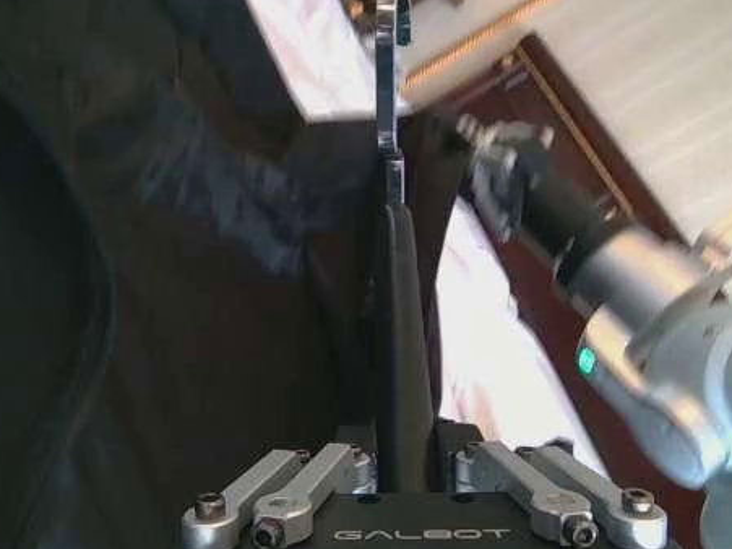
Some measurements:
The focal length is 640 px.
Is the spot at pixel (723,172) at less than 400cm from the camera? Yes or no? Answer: yes
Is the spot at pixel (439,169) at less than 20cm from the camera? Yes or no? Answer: no
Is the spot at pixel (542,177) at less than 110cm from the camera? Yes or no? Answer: yes
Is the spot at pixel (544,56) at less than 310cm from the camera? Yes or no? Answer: yes
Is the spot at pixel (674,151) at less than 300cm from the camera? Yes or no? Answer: yes
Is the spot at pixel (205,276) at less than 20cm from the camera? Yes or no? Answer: no
